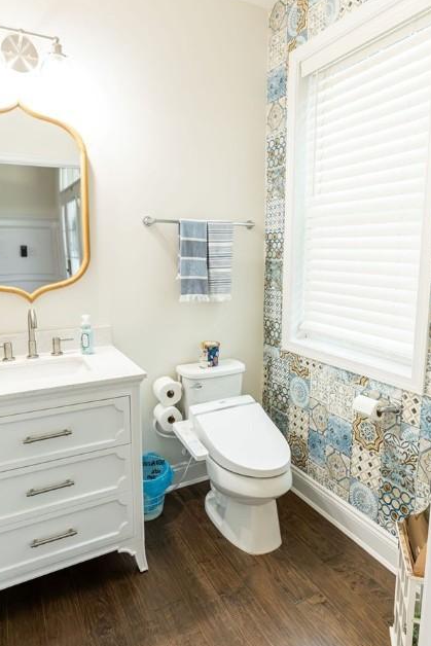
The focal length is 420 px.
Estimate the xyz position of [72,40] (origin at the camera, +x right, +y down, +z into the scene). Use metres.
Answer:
(-0.64, -1.26, 1.81)

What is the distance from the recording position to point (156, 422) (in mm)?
2226

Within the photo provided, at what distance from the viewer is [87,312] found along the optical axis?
2.03 metres

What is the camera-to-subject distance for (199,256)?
2.17 metres

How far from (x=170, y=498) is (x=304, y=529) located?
0.73 m

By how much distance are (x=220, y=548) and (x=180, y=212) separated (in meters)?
1.65

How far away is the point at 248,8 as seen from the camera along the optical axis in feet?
7.24

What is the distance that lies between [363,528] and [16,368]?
169 centimetres

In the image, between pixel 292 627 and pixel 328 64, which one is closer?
pixel 292 627

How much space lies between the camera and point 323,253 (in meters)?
2.11

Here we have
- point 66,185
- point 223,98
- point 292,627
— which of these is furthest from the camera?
point 223,98

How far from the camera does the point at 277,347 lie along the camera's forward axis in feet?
8.02

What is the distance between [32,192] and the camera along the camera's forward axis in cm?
185

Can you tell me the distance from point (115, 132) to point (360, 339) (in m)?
1.53

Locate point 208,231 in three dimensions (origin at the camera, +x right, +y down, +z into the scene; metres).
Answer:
(-0.04, -0.48, 2.18)

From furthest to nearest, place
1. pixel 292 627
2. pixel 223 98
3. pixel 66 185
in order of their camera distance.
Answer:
pixel 223 98
pixel 66 185
pixel 292 627

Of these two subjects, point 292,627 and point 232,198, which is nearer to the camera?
point 292,627

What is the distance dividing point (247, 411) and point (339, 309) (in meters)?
0.69

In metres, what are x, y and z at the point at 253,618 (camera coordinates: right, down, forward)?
(0.14, 1.08, 1.57)

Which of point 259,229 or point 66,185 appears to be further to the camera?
point 259,229

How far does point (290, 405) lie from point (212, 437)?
25.4 inches

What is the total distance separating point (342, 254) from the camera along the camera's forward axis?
1999 mm

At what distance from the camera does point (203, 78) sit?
215cm
